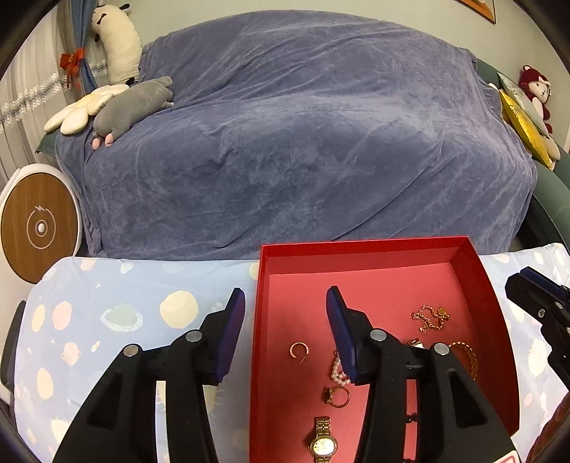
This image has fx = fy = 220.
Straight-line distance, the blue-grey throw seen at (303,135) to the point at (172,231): 582 millimeters.
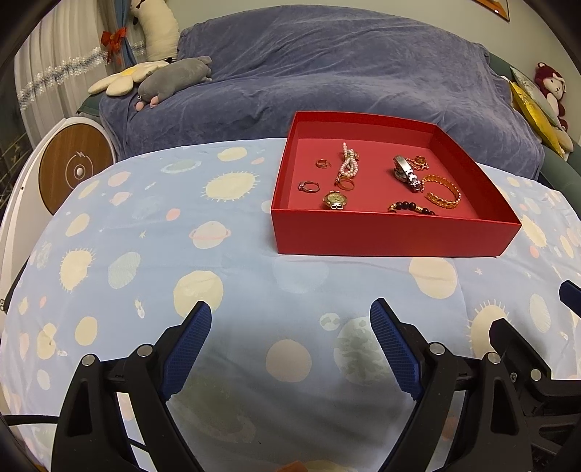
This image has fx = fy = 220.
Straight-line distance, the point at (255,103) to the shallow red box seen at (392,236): 756 millimeters.
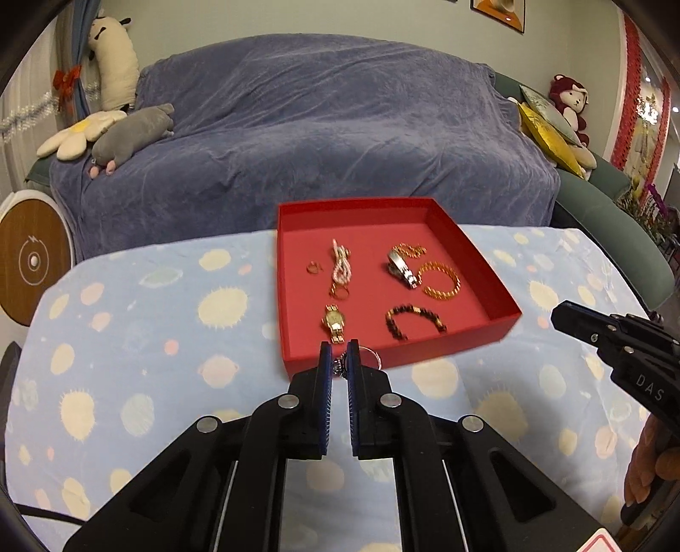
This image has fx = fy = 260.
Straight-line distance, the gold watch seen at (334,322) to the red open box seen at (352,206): 191 millimeters.
